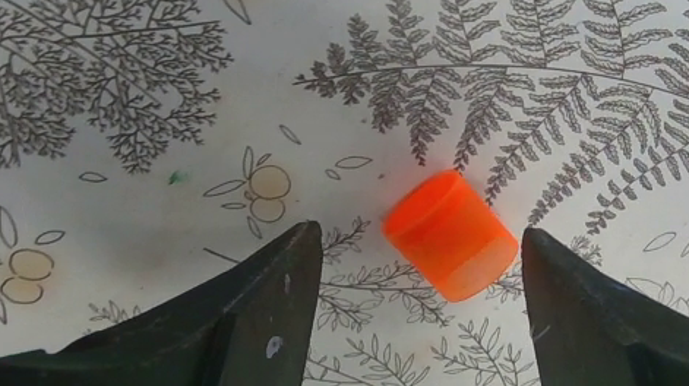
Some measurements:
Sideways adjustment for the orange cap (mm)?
right by 6 mm

